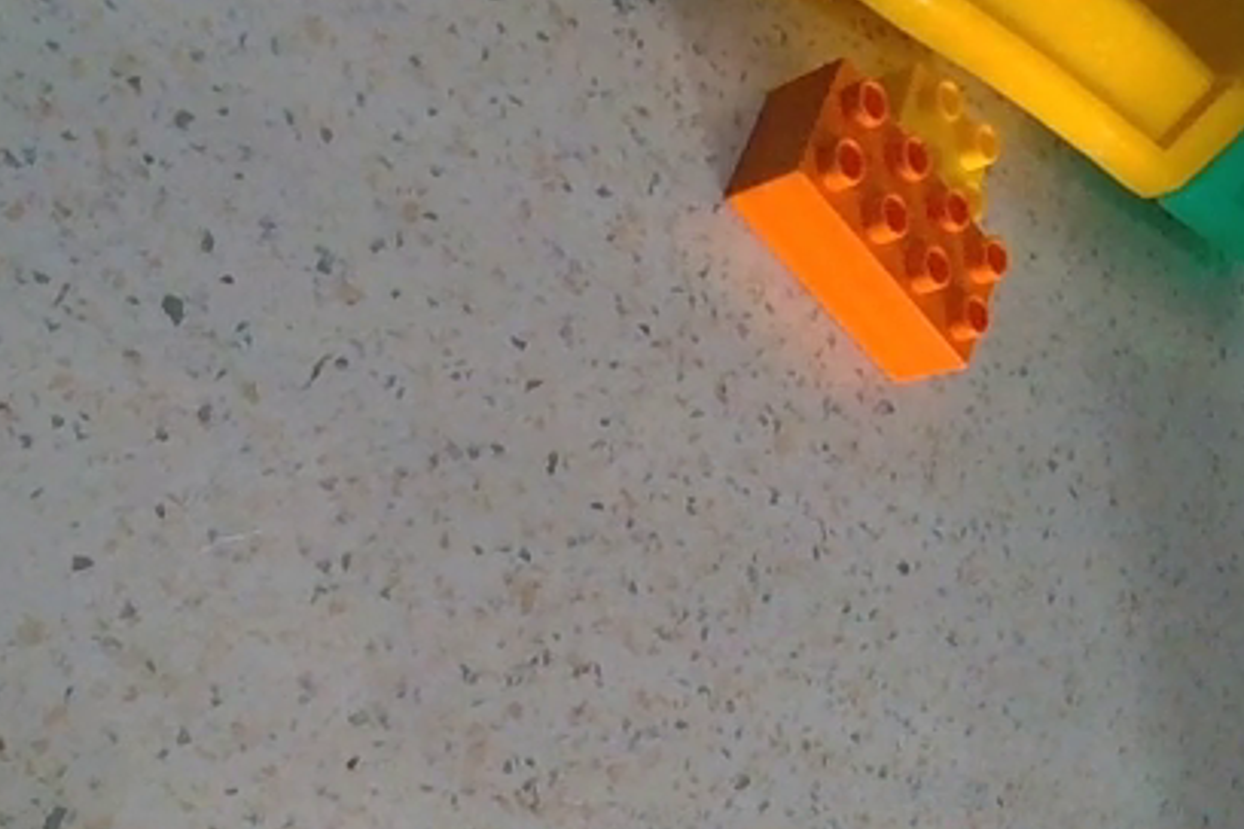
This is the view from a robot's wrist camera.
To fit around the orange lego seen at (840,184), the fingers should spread 2.5 in.
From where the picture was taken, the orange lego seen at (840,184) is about 9.1 in away.
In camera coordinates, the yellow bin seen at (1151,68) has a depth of 10.3 in.
